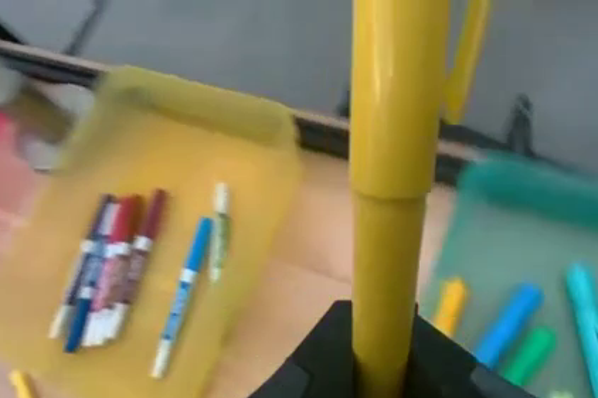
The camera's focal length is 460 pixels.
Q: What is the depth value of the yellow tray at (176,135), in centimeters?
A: Approximately 44.1 cm.
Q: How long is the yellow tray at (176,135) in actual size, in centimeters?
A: Approximately 28.4 cm.
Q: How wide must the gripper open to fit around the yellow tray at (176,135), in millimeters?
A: Approximately 197 mm.
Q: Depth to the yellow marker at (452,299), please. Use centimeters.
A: Approximately 32.3 cm.
